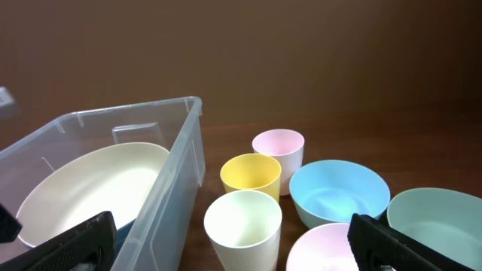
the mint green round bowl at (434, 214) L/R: right
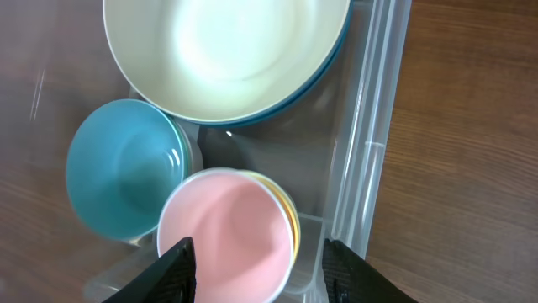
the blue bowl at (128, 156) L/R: left
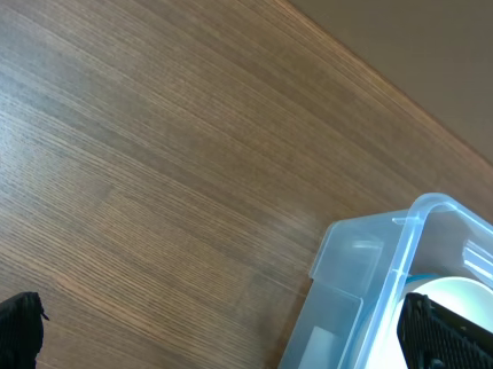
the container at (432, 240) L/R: right
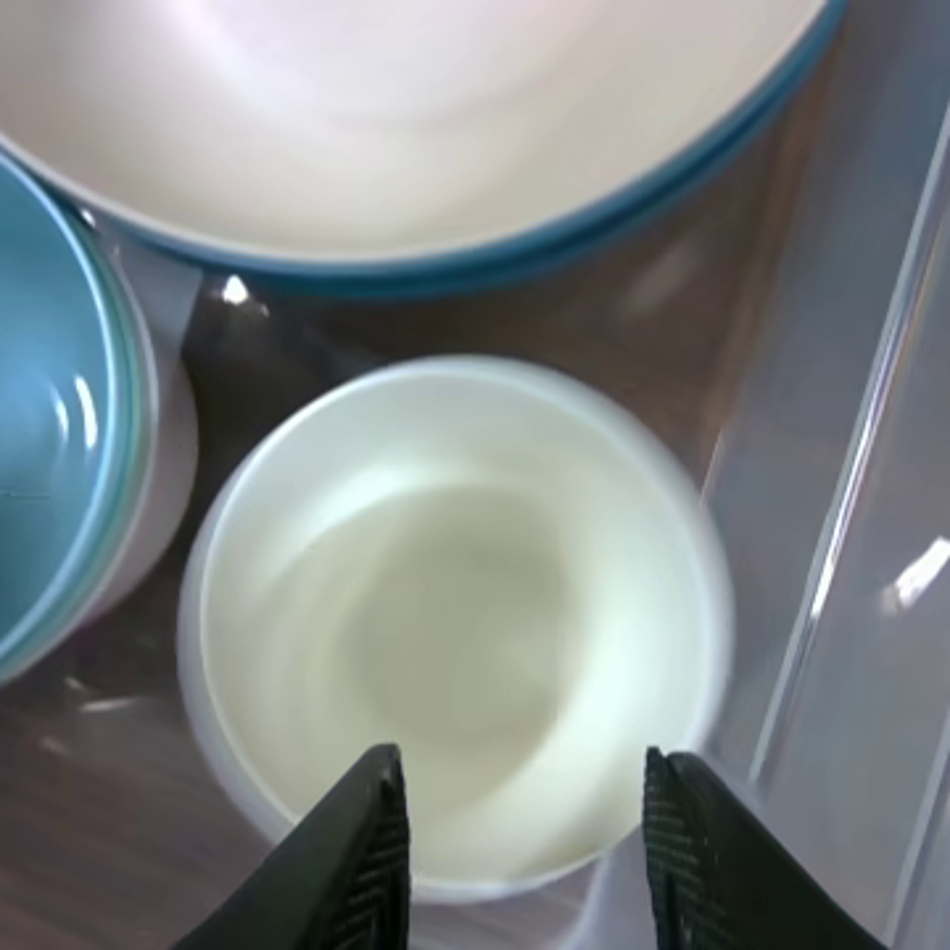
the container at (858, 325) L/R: right
